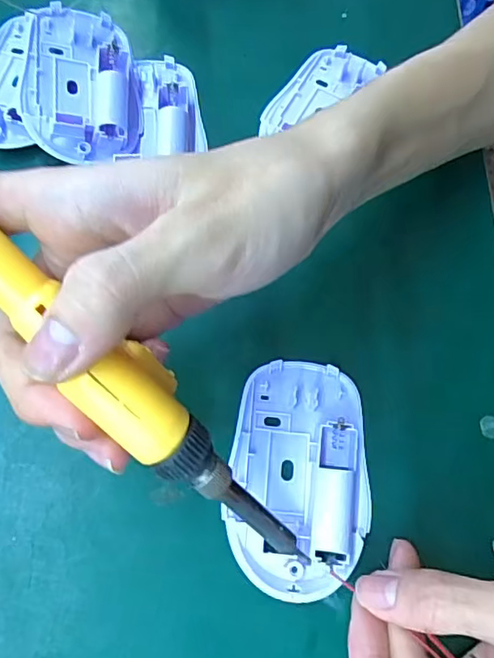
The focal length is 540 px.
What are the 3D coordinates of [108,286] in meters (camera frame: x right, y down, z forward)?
(-0.033, -0.010, 0.129)

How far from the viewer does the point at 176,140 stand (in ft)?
0.938

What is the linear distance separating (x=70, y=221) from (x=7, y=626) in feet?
0.551

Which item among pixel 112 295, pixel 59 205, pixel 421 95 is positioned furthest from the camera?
pixel 421 95

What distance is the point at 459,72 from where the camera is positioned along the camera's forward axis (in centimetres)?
22.1

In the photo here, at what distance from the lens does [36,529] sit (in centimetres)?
22.8

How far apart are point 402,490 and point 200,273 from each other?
0.158 metres

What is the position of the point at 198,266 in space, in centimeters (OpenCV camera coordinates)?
(-1.3, -1.7, 14.1)

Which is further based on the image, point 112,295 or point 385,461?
point 385,461

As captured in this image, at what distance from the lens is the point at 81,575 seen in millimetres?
224

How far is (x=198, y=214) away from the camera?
14.4 cm

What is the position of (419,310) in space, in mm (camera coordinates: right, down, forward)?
(87, -10, 269)

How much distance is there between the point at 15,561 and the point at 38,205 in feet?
0.501

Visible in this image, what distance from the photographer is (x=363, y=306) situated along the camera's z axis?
0.266 m

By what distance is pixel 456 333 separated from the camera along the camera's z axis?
0.267 meters

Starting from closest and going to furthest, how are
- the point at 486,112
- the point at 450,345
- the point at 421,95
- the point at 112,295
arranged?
1. the point at 112,295
2. the point at 421,95
3. the point at 486,112
4. the point at 450,345

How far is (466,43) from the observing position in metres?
0.227

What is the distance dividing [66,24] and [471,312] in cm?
26.2

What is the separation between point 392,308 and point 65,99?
0.658 ft

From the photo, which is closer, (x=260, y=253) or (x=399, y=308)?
(x=260, y=253)

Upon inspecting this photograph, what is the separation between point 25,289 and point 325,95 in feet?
0.728

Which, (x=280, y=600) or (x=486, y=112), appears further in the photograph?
(x=486, y=112)

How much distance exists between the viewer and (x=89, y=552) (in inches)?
8.91
